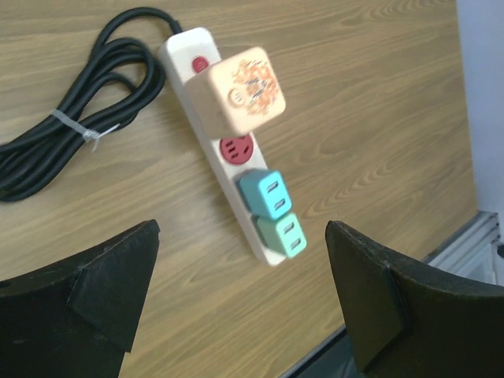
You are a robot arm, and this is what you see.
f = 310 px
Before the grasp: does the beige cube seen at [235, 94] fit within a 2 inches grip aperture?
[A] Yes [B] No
B

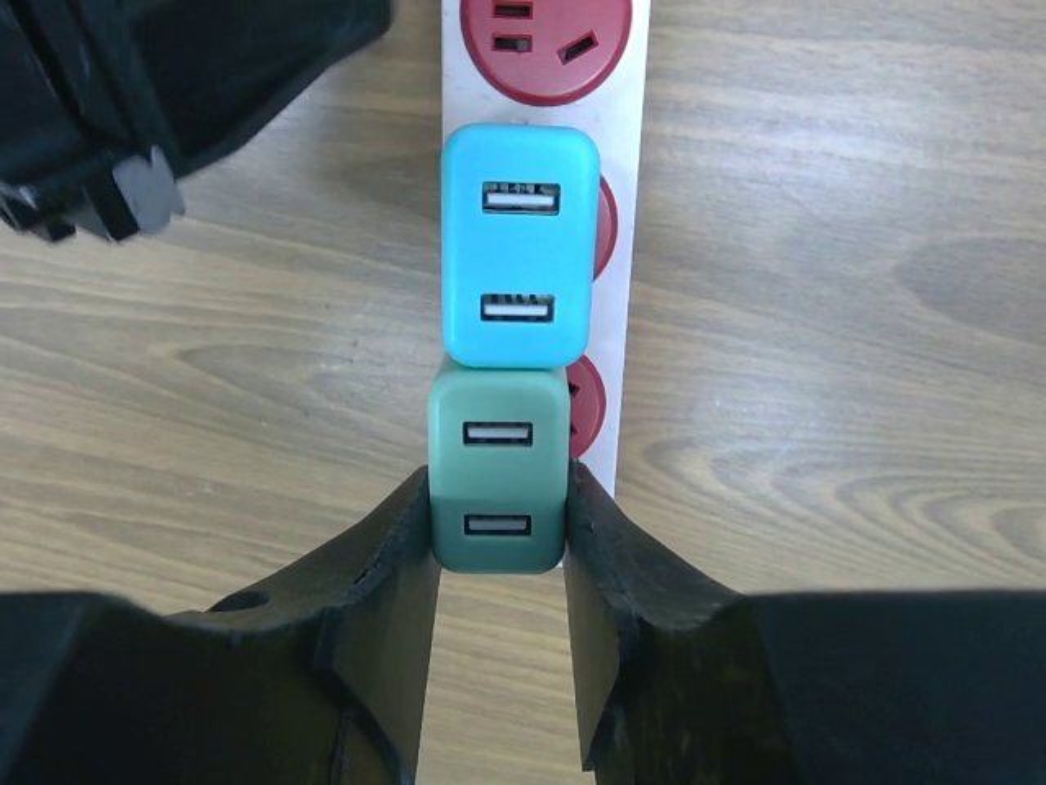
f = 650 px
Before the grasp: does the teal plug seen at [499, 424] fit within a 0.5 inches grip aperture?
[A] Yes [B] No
B

